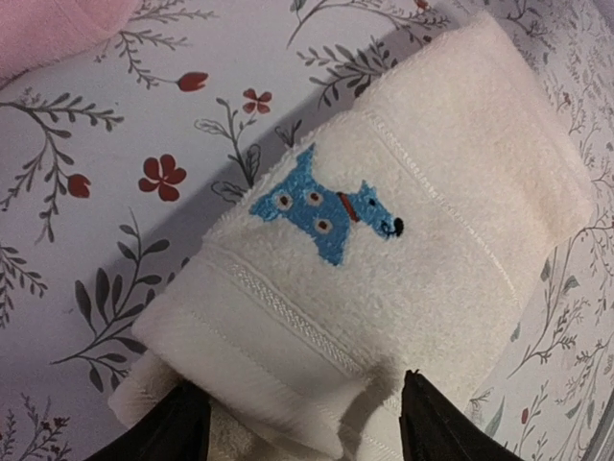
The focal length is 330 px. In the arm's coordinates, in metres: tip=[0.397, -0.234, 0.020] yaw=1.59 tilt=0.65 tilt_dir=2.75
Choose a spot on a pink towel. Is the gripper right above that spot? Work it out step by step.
Pink towel: at (50, 26)
Going straight down, the gripper lands at: (305, 391)
Gap right in the picture ≈ -0.106 m
Gap up in the picture ≈ 0.130 m
Picture right, in the arm's axes = (cos(yaw), sin(yaw)) = (cos(1.59), sin(1.59)) = (-0.019, 1.000)
Picture up, in the arm's axes = (-sin(yaw), cos(yaw)) = (-1.000, -0.019)
Move = gap right · picture right + gap up · picture up = -0.106 · (-0.019, 1.000) + 0.130 · (-1.000, -0.019) = (-0.128, -0.108) m
Target = tip + move = (0.397, -0.234) + (-0.128, -0.108) = (0.269, -0.342) m
Distance to move = √((-0.128)² + (-0.108)²) = 0.167 m
Lined up (within 0.02 m)? 0.167 ≥ 0.02, so no
